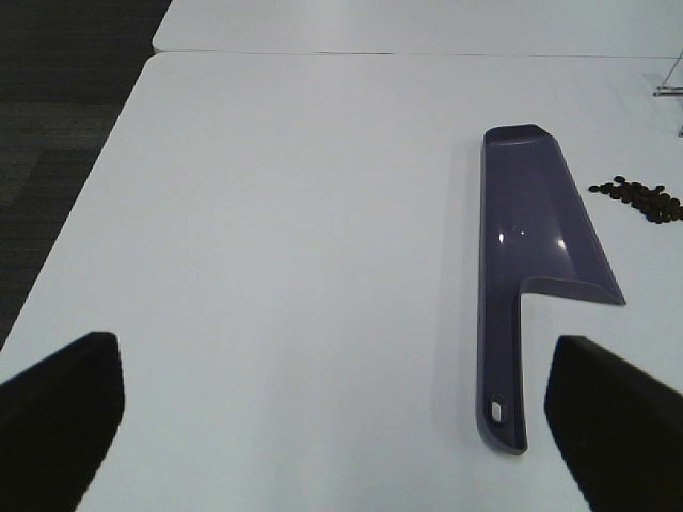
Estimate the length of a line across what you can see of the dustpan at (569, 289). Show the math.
Actual size ≈ 11.1 cm
Opposite edges: (479, 288), (620, 291)
Size in the image = √((620 − 479)² + (291 − 288)²) = 141 px
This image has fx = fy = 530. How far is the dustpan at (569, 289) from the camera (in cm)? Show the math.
Distance = focal length × actual size / size in the image = 530 × 11.1 / 141 = 41.7 cm
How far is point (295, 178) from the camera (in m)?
0.517
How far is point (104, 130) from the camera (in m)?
1.396
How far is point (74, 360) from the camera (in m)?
0.100
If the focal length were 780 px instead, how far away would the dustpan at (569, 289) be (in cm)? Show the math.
Distance = focal length × actual size / size in the image = 780 × 11.1 / 141 = 61.4 cm
